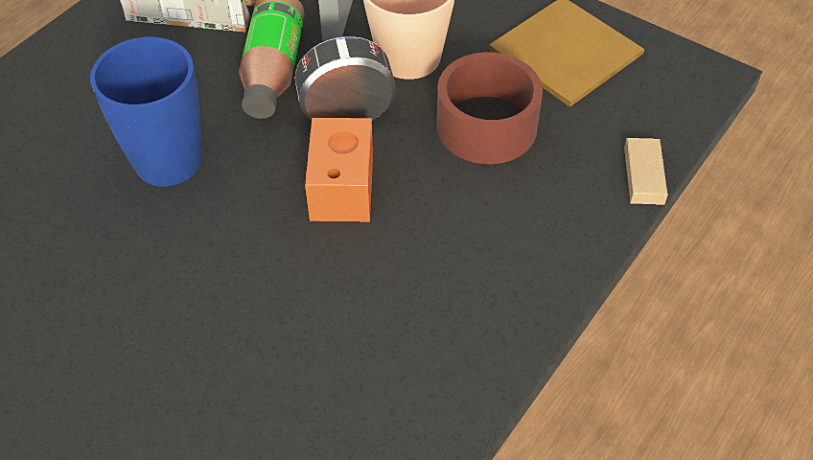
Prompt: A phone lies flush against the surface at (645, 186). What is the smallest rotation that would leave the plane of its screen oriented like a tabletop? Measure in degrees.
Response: 0°.

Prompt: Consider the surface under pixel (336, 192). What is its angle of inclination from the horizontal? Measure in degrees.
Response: 90°.

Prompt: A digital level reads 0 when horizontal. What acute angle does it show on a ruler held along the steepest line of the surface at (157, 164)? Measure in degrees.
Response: 82°.

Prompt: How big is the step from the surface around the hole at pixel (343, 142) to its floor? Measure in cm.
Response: 0.5 cm.

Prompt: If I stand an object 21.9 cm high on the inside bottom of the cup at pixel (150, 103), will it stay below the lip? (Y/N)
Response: N.

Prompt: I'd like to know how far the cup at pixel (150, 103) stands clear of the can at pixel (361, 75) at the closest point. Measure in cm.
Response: 8.5 cm.

